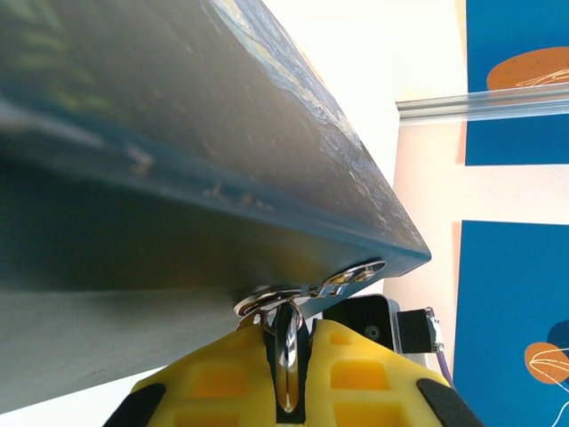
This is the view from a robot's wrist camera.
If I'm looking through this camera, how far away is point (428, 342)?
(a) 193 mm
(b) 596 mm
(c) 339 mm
a
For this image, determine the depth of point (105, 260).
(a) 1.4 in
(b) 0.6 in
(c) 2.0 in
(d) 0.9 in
c
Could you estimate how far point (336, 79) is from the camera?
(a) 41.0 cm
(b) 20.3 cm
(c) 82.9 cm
a
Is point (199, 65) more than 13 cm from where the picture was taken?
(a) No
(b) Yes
a
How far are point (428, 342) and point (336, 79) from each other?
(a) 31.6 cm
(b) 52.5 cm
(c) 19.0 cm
a
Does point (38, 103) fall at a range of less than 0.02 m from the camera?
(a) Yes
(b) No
b
